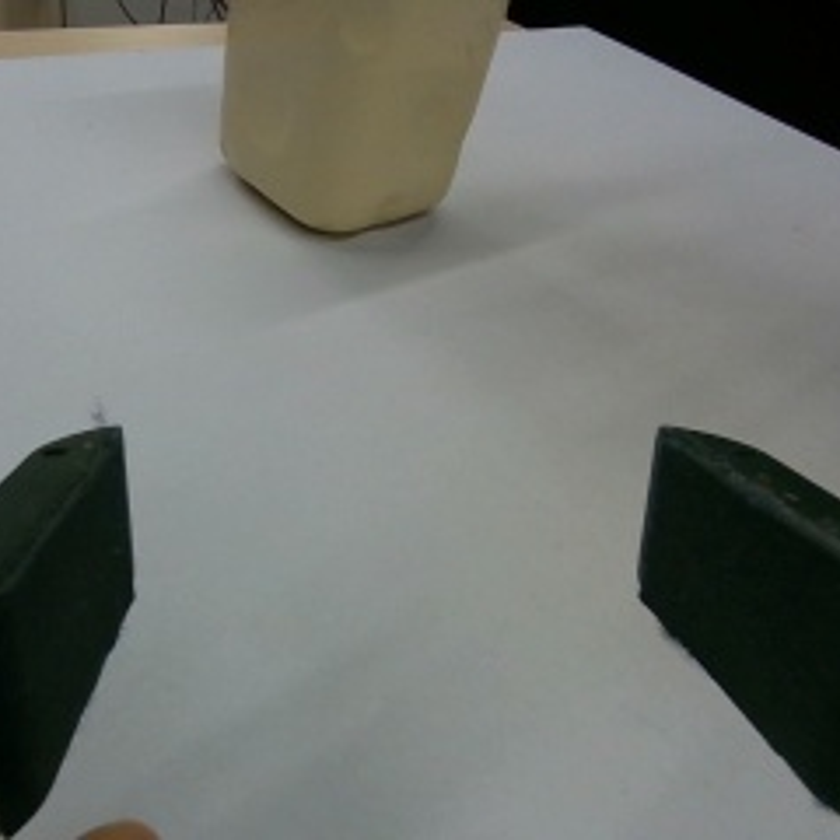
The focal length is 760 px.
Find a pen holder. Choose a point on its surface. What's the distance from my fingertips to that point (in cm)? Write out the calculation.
Where the fingertips would meet: pixel (389, 470), depth: about 11.4 cm
Pen holder: pixel (355, 78), depth: about 25.8 cm
Ahead = object depth - fingertip depth = 25.8 - 11.4 = 14.4 cm
Right of the fingertips: about 0.1 cm
Down from the fingertips: about -12.4 cm
Distance = sqrt(ahead^2 + right^2 + down^2) = sqrt(14.4^2 + 0.1^2 + (-12.4)^2) = 19.0 cm
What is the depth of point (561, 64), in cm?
55.4
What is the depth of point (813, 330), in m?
0.330
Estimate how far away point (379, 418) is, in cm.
23.9
